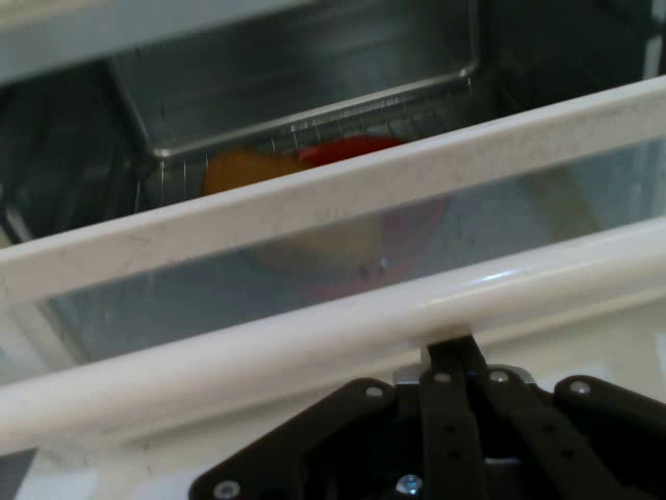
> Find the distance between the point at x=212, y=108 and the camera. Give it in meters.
0.656 m
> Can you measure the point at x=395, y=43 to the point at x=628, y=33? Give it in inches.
11.4 in
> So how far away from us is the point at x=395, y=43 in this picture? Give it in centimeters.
63.4 cm
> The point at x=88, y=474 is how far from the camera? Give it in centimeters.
44.2 cm
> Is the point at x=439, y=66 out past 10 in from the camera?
yes
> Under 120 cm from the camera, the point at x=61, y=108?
yes
